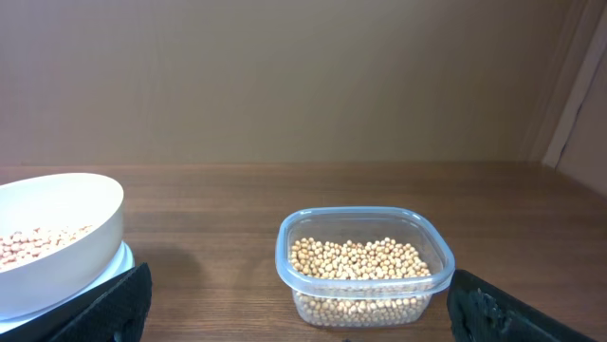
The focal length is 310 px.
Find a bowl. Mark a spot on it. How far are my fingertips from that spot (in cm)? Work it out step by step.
Where the fingertips would meet: at (299, 283), depth: about 9.5 cm
Bowl: at (348, 303), depth: about 26.2 cm
Ahead = object depth - fingertip depth = 26.2 - 9.5 = 16.7 cm
Right of the fingertips: about 4.1 cm
Down from the fingertips: about 7.9 cm
Total distance = sqrt(ahead^2 + right^2 + down^2) = sqrt(16.7^2 + 4.1^2 + 7.9^2) = 18.9 cm
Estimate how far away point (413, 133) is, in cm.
62.3
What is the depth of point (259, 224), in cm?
44.0
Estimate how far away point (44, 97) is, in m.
0.561
